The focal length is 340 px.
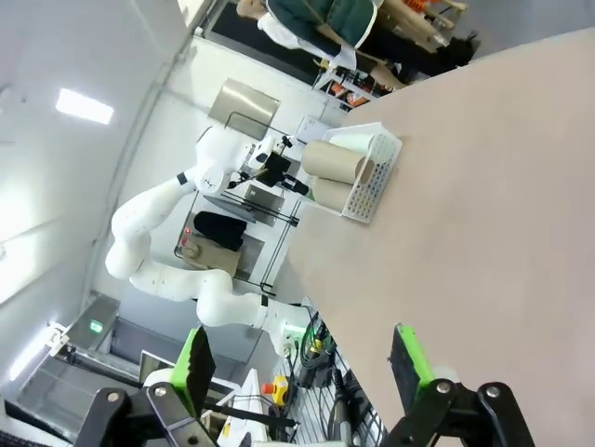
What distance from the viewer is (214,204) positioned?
4.177m

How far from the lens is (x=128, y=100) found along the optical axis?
3116mm

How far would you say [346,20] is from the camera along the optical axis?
1695 mm

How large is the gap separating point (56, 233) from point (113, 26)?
6.528 feet

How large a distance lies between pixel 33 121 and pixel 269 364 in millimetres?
3297

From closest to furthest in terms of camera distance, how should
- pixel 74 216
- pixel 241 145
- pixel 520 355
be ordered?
pixel 520 355
pixel 241 145
pixel 74 216

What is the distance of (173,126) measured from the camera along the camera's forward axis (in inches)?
155.75

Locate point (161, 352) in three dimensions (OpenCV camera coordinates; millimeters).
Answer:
(-2051, 1743, 4580)

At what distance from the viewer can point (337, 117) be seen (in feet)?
14.042

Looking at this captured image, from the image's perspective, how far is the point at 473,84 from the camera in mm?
492

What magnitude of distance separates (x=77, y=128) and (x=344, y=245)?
2722 millimetres

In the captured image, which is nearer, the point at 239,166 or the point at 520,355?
the point at 520,355

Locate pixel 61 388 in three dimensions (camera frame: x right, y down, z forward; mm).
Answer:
(-2721, 1757, 2923)

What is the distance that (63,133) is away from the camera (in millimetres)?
2186

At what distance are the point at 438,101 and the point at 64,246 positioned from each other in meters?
3.682

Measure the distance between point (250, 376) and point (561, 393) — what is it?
1.326 meters

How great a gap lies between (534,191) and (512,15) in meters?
2.210

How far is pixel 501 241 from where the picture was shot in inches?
13.56

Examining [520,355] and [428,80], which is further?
[428,80]

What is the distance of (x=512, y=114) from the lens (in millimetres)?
382

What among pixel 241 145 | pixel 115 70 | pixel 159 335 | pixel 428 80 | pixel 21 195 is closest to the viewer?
pixel 428 80

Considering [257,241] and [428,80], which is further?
[257,241]

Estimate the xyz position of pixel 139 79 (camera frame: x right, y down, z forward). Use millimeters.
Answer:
(-1716, -1693, 3117)
